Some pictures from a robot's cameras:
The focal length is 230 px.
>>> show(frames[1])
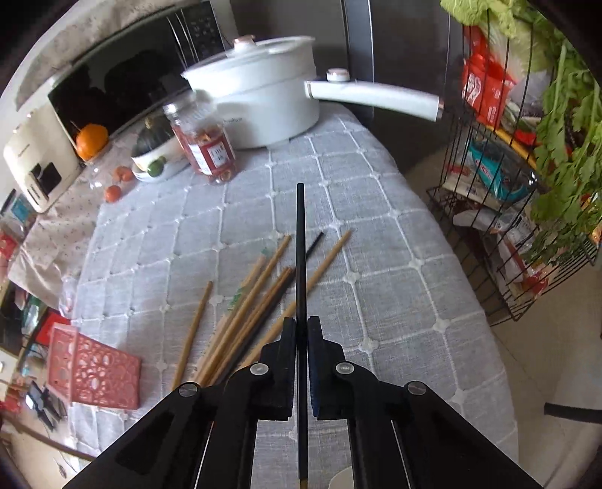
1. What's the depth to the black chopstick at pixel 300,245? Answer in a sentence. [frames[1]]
Its depth is about 14.7 centimeters.
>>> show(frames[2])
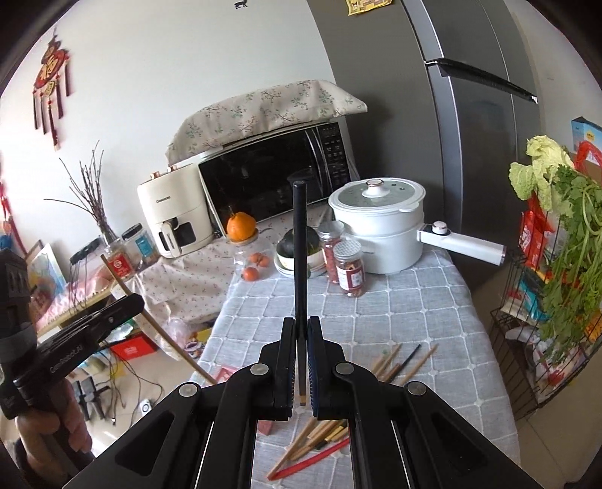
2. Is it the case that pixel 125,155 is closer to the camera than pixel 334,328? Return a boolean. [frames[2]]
False
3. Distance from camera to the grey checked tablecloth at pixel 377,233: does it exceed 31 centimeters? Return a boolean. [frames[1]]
False
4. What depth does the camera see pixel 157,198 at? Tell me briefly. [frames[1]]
34.8 centimeters.
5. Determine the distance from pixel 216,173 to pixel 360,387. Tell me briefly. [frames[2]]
Straight line: 66.2 centimeters.
